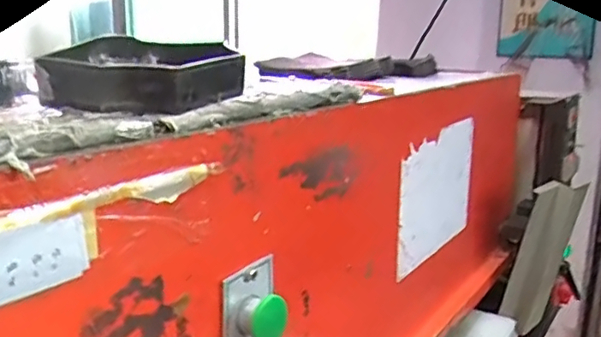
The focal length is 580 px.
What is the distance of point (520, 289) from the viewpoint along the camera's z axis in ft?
3.81

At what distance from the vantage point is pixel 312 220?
0.50 metres

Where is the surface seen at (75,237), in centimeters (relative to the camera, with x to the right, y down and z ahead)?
(-11.9, 3.7, 30.6)

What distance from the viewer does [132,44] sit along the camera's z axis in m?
0.44

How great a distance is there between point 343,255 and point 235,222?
6.49 inches

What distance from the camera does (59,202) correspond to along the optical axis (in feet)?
0.96

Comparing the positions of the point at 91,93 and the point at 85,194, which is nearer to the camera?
the point at 85,194

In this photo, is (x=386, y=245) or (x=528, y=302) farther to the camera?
(x=528, y=302)

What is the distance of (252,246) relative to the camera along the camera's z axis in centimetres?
43.5

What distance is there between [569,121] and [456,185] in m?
0.42

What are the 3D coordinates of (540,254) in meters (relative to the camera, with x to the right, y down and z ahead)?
(0.448, 0.160, 1.075)

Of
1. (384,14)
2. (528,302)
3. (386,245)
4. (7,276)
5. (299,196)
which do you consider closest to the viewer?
(7,276)

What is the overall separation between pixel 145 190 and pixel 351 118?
238 mm

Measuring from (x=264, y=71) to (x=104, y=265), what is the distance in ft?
1.25

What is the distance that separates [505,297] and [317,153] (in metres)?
0.85

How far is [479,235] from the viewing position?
35.89 inches

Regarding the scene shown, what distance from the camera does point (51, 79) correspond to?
355mm

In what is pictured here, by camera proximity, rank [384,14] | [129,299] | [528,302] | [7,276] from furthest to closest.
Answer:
[384,14] → [528,302] → [129,299] → [7,276]

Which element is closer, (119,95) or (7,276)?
(7,276)

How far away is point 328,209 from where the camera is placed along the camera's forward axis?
1.718ft

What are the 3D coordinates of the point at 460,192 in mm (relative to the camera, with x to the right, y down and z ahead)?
(220, 34, 795)

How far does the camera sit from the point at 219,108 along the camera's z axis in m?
0.39

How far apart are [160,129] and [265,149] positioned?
0.09 metres
